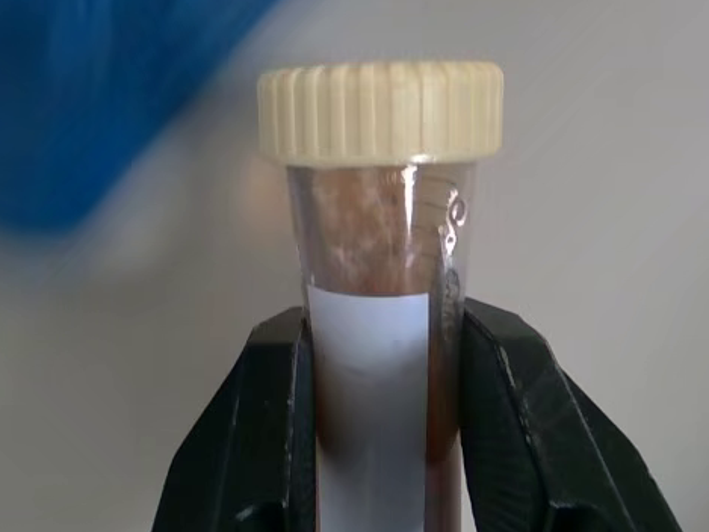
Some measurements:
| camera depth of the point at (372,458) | 0.083 meters |
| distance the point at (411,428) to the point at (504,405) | 0.016 meters |
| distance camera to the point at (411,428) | 0.082 meters |
